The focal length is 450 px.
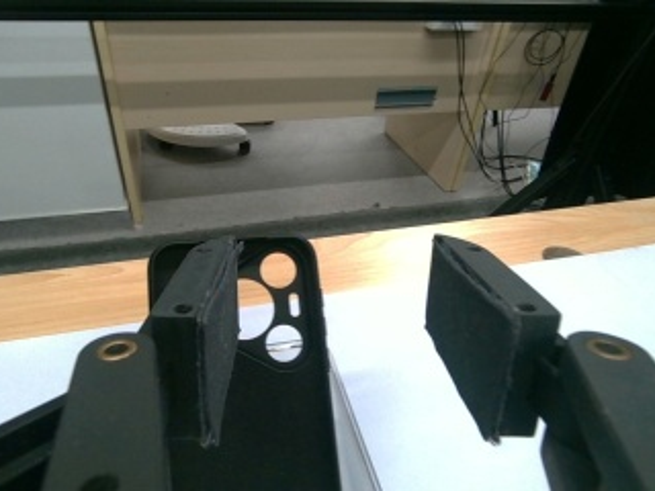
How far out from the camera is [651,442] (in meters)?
0.05

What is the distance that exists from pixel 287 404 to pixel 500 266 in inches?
5.49

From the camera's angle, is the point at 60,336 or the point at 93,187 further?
the point at 93,187

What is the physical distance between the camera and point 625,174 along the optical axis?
143.5 cm

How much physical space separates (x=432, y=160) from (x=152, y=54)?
115.8 cm

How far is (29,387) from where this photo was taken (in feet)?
0.84

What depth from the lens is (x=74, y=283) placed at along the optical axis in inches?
13.94

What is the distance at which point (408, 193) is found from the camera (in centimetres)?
175.3

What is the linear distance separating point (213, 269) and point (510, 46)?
1662mm

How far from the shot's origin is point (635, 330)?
0.36m

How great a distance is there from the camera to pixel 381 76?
1404 millimetres

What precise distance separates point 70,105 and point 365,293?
3.624 ft

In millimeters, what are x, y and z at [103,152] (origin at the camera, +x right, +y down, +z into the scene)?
(-638, -265, 1210)

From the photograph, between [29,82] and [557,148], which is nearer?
[29,82]

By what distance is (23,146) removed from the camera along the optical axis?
1.12m

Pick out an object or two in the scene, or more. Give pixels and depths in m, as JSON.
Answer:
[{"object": "case", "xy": [271, 338], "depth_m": 0.213}]

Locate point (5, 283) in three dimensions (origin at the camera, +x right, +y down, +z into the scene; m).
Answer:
(-0.268, 0.032, 0.345)

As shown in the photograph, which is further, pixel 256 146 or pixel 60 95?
pixel 256 146
